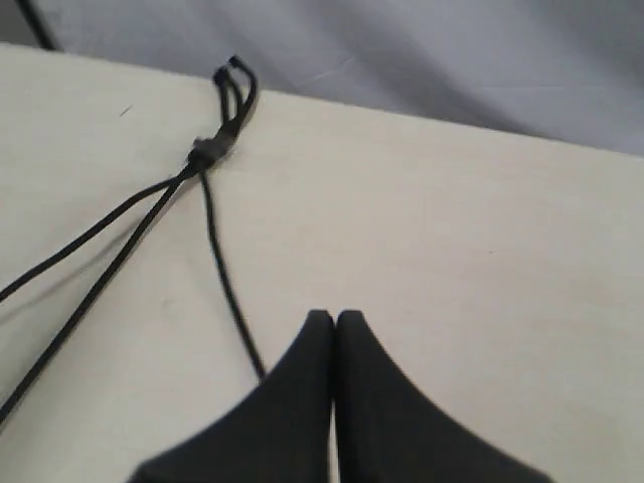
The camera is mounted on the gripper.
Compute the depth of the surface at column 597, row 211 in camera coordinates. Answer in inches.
Maybe 17.4 inches.
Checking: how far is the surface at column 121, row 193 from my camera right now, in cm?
The depth is 45.8 centimetres.
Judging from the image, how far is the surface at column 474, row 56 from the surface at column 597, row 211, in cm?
Around 42.2 centimetres, point to point.
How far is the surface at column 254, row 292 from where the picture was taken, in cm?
I'd estimate 39.4 centimetres.
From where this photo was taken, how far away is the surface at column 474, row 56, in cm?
I'd say 78.3 centimetres.
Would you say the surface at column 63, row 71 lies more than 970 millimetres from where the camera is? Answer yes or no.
No
